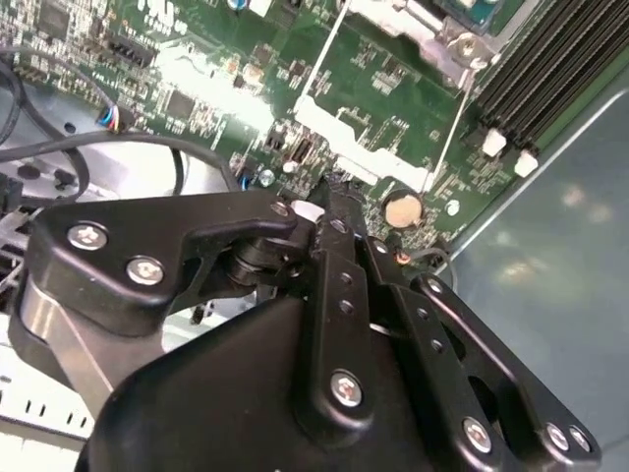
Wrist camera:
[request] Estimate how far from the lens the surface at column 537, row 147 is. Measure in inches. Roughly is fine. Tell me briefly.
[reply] The camera is separated from the surface at column 537, row 147 by 7in.
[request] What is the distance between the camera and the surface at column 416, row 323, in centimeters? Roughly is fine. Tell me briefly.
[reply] Along the camera's viewing axis, the surface at column 416, row 323 is 9cm out.
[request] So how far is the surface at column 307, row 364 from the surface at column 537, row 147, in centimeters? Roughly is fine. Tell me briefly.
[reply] The surface at column 307, row 364 and the surface at column 537, row 147 are 17cm apart.
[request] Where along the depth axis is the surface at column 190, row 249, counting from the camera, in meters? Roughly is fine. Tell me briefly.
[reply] The surface at column 190, row 249 has a depth from the camera of 0.09m.
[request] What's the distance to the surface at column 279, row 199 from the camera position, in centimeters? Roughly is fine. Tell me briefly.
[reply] In camera coordinates, the surface at column 279, row 199 has a depth of 12cm.
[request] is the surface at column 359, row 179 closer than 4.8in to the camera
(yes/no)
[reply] no
